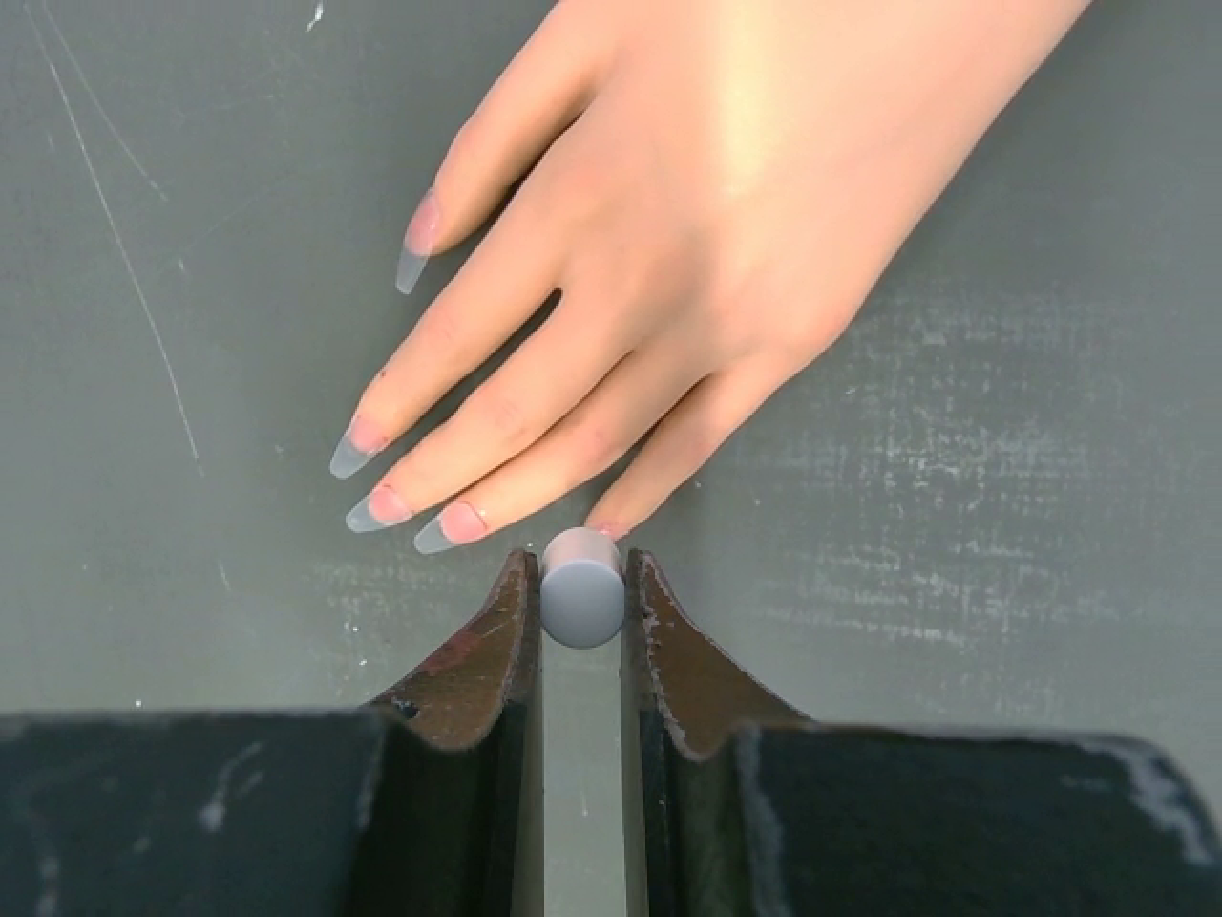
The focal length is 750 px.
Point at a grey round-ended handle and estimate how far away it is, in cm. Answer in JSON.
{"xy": [583, 587], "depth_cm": 12.6}
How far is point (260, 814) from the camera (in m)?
0.032
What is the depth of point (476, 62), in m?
0.172
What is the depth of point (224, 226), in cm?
19.0
